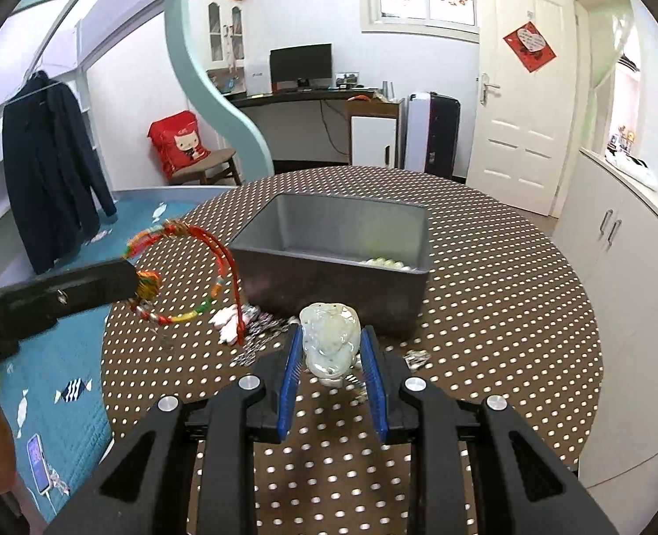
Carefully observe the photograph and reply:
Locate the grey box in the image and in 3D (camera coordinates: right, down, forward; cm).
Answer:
(331, 260), at (0.2, -0.4, 17.5)

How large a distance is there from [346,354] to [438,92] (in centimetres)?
217.6

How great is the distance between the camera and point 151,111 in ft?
4.339

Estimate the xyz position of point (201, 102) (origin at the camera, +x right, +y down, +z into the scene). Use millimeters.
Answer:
(-429, -553, 716)

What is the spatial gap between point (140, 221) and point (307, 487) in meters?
1.231

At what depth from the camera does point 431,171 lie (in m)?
1.632

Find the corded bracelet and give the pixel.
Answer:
[179,278]

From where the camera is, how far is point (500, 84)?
1325 millimetres

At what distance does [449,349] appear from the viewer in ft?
0.628

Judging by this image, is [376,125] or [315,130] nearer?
[376,125]

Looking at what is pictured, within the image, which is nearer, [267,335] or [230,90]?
[267,335]

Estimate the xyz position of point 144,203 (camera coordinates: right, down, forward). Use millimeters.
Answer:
(-920, -315, 1104)

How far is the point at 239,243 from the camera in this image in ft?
0.689

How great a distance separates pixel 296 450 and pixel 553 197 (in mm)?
2532

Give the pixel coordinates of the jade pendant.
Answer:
(330, 342)

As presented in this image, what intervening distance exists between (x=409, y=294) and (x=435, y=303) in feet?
0.238

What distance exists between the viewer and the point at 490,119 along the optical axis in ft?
5.021

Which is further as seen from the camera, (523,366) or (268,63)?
(268,63)

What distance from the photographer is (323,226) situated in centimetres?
27.3

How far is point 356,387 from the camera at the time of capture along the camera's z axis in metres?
0.174
